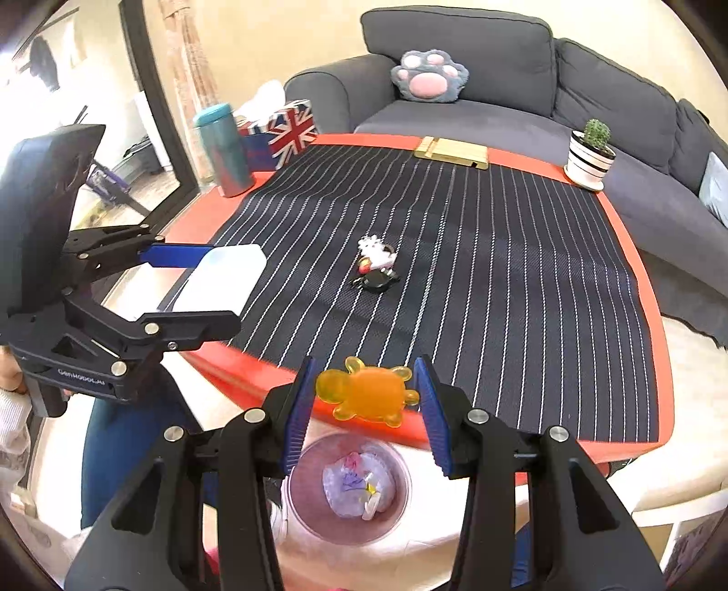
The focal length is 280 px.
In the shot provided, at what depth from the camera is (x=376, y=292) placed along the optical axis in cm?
26.7

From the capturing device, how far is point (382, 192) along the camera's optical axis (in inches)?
14.78

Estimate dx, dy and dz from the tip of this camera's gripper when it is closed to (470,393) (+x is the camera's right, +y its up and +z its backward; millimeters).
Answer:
(81, -41, -68)

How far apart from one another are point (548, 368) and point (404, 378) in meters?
0.17

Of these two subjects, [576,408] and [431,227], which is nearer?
[576,408]

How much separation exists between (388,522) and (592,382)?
0.40 metres

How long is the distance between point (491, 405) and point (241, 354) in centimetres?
21.8

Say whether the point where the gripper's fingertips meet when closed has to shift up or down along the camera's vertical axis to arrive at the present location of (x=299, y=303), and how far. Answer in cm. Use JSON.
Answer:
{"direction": "up", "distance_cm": 2.8}

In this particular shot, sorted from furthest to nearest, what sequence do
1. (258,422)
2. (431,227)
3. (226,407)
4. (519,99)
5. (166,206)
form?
1. (166,206)
2. (519,99)
3. (226,407)
4. (431,227)
5. (258,422)

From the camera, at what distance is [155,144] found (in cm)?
157.1

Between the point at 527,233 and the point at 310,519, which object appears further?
the point at 310,519

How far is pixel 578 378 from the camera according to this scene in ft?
0.62

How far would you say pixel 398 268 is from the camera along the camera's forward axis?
0.28m

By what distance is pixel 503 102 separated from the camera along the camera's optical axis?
0.82 meters

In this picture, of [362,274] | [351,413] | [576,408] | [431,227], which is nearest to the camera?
[351,413]

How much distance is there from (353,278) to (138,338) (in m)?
0.21

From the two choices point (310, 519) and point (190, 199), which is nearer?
point (310, 519)

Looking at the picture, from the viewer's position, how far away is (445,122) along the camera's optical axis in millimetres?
669

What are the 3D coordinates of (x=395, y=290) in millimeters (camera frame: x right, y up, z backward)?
(30, 4, -268)

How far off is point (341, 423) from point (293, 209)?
11.08 inches

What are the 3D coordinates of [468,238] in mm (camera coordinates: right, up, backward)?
(119, 64, -300)

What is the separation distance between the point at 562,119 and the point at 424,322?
1152mm

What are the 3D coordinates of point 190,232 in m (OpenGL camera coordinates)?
(-0.276, 0.100, -0.376)

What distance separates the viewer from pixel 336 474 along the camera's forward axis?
0.52 metres

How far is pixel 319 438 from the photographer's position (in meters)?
0.42

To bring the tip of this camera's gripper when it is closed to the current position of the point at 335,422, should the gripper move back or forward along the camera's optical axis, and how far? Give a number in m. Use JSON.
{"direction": "forward", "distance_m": 0.078}

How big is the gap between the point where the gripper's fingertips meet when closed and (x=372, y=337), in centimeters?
10.9
